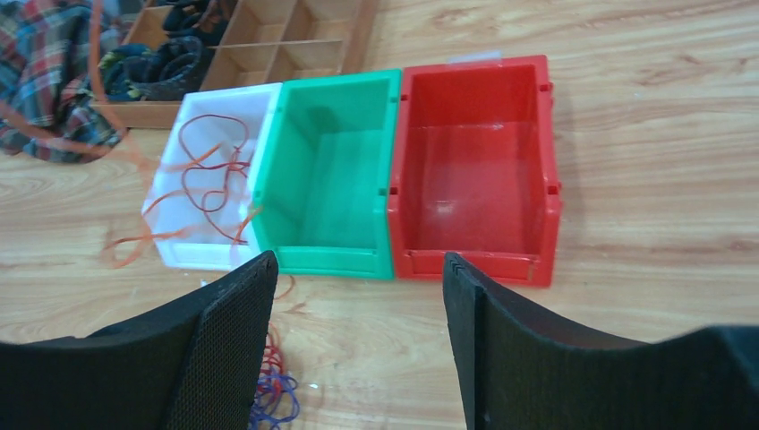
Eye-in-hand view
For the wooden divided tray at pixel (294, 39) and the glossy red bin at pixel (475, 185), which is farther from the gripper's fingertips?
Answer: wooden divided tray
Determine whether the white plastic bin at pixel (199, 251) must move left or right to become horizontally centred in the image.
Answer: right
For the glossy red bin at pixel (475, 185), the stationary target, which direction must the green plastic bin at pixel (319, 192) be moved horizontally in the image?
Answer: right
In the picture, does the path from the wooden divided tray at pixel (294, 39) to the white plastic bin at pixel (199, 251) go down or up?
Answer: down
